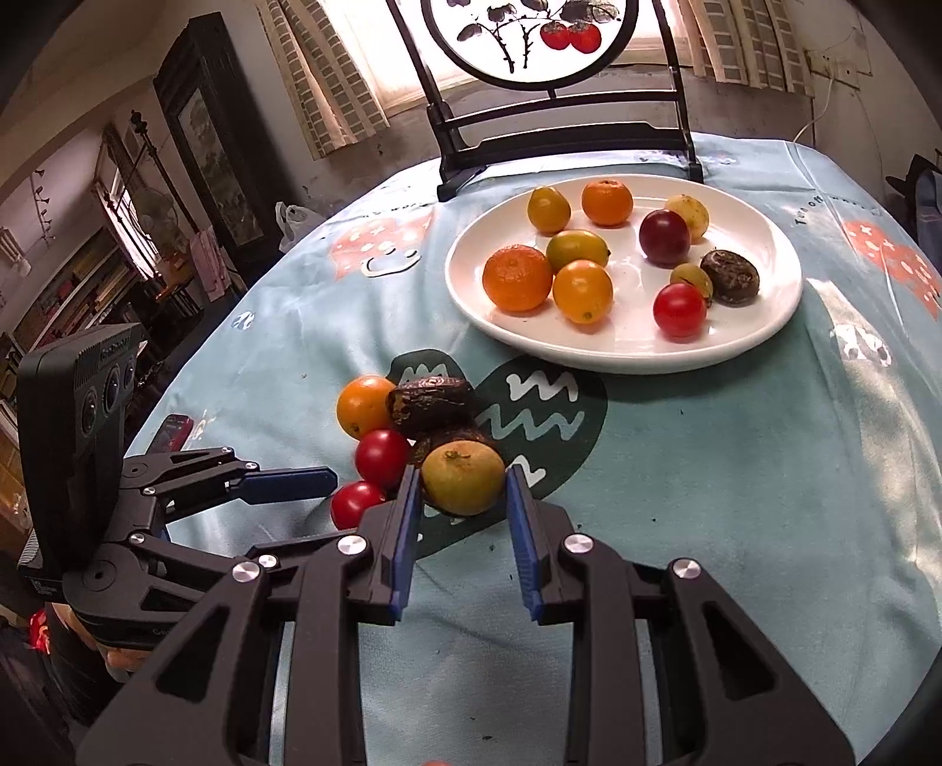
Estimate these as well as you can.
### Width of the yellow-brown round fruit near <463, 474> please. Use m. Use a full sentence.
The span of the yellow-brown round fruit near <463, 474> from edge to edge is 0.028 m.

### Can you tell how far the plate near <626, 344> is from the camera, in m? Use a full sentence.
The camera is separated from the plate near <626, 344> by 0.187 m.

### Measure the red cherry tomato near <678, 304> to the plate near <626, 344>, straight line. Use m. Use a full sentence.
In the real scene, the red cherry tomato near <678, 304> and the plate near <626, 344> are separated by 0.038 m, point to point.

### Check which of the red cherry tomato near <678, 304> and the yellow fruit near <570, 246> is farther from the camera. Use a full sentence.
Of the red cherry tomato near <678, 304> and the yellow fruit near <570, 246>, the camera is farther from the yellow fruit.

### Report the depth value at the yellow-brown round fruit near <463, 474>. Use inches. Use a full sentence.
Relative to the camera, the yellow-brown round fruit near <463, 474> sits at a depth of 4.4 in.

